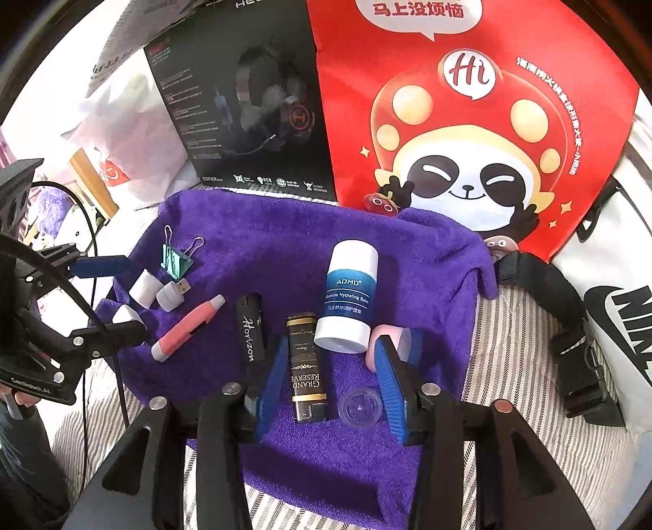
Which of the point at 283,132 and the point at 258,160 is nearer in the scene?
the point at 283,132

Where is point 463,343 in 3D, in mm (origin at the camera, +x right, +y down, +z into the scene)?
(83, 42, 137)

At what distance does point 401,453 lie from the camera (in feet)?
0.424

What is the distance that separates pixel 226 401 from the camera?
0.218 ft

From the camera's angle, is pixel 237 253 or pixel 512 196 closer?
pixel 512 196

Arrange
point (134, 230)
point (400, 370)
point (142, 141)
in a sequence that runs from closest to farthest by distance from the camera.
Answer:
point (400, 370) < point (142, 141) < point (134, 230)

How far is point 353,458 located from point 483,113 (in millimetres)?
238

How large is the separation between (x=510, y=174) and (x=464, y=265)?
7.7 centimetres

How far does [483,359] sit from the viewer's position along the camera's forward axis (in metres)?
0.160

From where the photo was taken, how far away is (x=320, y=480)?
0.125 meters

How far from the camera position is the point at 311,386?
0.503 ft

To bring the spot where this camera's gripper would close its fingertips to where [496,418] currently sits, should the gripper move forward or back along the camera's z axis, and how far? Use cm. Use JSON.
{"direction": "back", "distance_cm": 7.4}

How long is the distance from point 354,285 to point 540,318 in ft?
0.588

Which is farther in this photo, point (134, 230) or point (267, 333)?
point (134, 230)

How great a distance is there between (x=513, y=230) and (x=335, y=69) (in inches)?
7.39

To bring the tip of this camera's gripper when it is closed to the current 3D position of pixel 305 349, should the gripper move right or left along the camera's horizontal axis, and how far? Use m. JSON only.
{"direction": "left", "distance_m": 0.019}

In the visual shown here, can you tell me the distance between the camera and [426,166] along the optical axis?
0.161 meters

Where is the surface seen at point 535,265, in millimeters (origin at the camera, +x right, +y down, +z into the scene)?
(179, -10, 166)

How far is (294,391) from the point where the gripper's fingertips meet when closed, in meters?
0.054

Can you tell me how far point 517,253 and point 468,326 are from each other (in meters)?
0.099

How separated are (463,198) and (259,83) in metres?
0.196

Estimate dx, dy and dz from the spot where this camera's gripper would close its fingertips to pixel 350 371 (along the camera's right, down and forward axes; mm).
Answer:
(12, 29, 36)

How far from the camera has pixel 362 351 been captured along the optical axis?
0.161 meters

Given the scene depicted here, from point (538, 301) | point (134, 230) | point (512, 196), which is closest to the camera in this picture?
point (512, 196)

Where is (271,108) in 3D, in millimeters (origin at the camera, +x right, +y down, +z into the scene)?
(-54, -151, 183)

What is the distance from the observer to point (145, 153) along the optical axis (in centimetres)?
22.9

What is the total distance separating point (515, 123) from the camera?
0.103 meters
